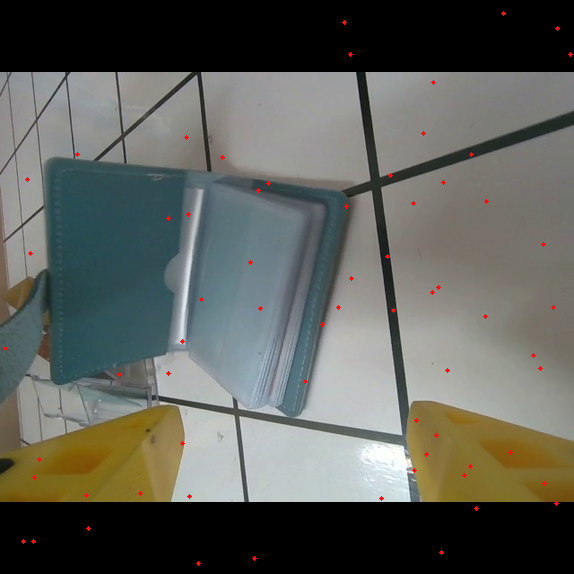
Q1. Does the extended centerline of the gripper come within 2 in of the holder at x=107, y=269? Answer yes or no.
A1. no

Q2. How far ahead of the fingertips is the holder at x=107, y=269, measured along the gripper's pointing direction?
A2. Along where the gripper points, the separation between its tips and the holder at x=107, y=269 is 3.1 in.

